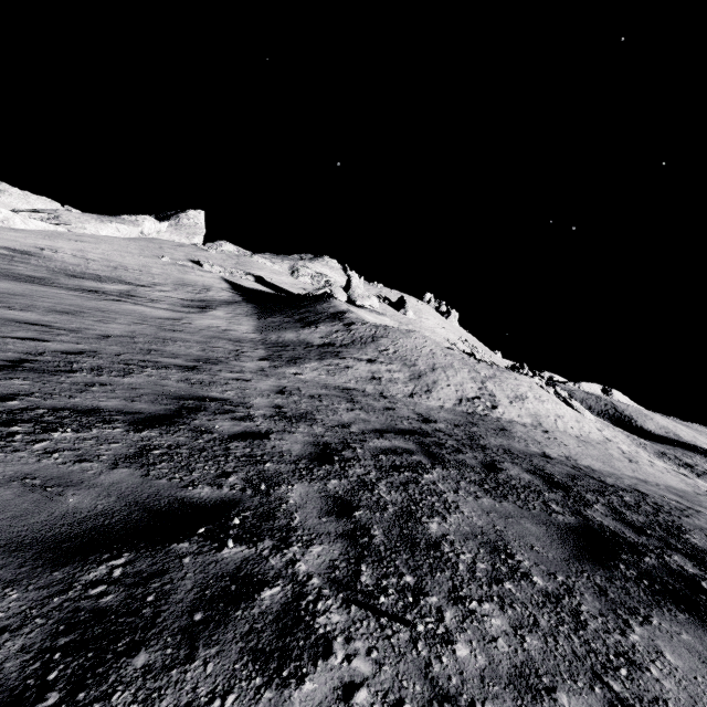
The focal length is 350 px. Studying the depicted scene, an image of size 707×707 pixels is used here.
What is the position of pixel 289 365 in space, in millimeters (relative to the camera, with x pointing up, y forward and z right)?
(-397, 12086, -2172)

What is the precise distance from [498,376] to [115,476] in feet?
65.9

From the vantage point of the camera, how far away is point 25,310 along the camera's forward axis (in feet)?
31.5

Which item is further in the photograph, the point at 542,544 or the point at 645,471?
the point at 645,471

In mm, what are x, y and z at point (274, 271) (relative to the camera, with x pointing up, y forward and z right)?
(10957, 47062, -10516)

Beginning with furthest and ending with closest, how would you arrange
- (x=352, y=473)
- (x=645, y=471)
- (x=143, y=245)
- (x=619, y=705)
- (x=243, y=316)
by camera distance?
(x=143, y=245) > (x=243, y=316) > (x=645, y=471) > (x=352, y=473) > (x=619, y=705)

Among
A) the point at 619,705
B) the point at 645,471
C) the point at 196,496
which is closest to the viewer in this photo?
the point at 619,705

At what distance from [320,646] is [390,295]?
64.0m

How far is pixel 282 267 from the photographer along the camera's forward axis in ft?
162

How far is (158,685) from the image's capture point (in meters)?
1.31

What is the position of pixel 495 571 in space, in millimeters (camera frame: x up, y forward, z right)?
(-1653, 2678, 1075)

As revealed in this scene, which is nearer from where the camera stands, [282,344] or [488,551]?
[488,551]

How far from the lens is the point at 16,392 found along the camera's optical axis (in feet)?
13.6

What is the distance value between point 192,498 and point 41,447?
1439 mm

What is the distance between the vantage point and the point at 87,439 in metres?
3.37

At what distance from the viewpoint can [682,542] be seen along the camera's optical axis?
4.45 metres

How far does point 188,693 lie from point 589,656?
2.11m

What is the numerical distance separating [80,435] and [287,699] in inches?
125

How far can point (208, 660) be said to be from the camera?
145 centimetres

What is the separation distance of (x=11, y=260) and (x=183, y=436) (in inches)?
883

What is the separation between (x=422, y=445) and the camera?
6617mm

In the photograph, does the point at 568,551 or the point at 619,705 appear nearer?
the point at 619,705

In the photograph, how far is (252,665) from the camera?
4.83 feet
